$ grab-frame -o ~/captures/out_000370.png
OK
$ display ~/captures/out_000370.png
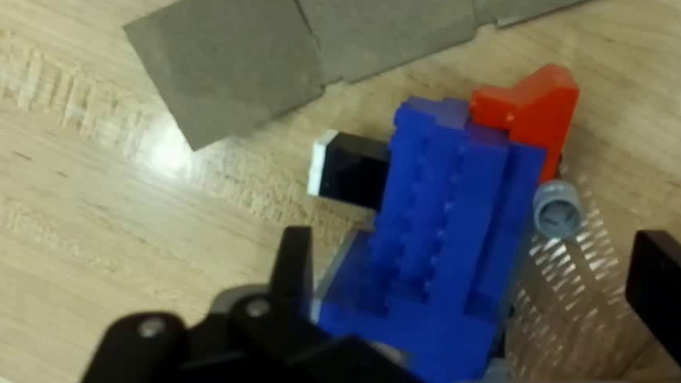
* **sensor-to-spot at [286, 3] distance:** 18.1 cm.
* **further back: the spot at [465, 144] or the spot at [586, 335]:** The spot at [586, 335].
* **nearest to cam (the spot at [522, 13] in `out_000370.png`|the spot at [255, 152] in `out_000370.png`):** The spot at [522, 13] in `out_000370.png`.
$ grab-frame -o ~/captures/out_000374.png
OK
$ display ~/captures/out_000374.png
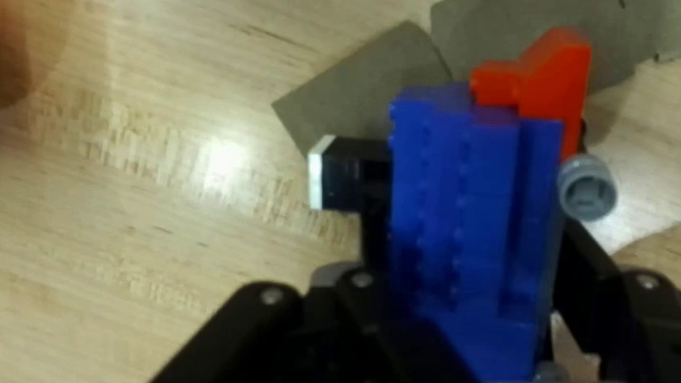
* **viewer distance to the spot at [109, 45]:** 20.1 cm.
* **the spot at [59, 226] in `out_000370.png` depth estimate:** 23.4 cm.
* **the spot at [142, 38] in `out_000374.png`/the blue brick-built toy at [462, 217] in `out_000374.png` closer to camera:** The blue brick-built toy at [462, 217] in `out_000374.png`.
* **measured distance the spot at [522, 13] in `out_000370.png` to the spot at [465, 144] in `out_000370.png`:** 5.7 cm.
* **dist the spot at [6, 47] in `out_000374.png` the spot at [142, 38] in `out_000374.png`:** 5.3 cm.
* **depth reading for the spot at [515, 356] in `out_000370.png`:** 21.7 cm.
